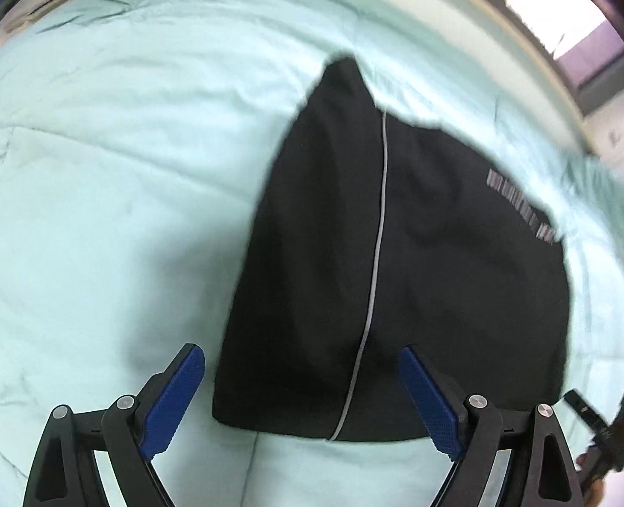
Could you check which is nearer to the camera, pixel 228,138 or pixel 397,105?
Answer:
pixel 228,138
Work out how far pixel 302,359 is from pixel 147,144.
Answer:
approximately 23.2 centimeters
Say the depth of pixel 306,277.
Answer:
approximately 15.6 centimeters
Which one is more distant from the lens: pixel 180,173 or pixel 302,359?
Answer:
pixel 180,173
